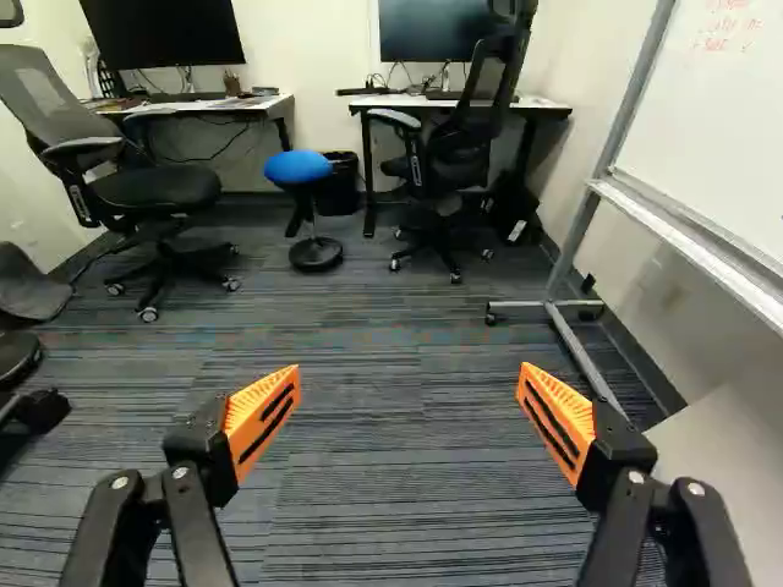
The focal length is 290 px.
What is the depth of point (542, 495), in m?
0.869
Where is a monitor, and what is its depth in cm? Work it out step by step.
Position in the image: (140, 33)
Edges: (93, 34), (237, 34)
Apparent size = 237 − 93 = 144 px
True size ≈ 81.1 cm
Distance = focal length × true size ÷ apparent size = 290 × 81.1 ÷ 144 = 163.3 cm
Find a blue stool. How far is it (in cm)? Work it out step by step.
Position in the image: (297, 171)
Edges: (295, 150), (311, 271)
Apparent size = √((311 − 295)² + (271 − 150)²) = 122 px
True size ≈ 61.3 cm
Distance = focal length × true size ÷ apparent size = 290 × 61.3 ÷ 122 = 145.7 cm
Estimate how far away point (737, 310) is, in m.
0.818
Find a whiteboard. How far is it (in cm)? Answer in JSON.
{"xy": [702, 143], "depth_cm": 65.2}
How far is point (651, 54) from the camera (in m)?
0.760
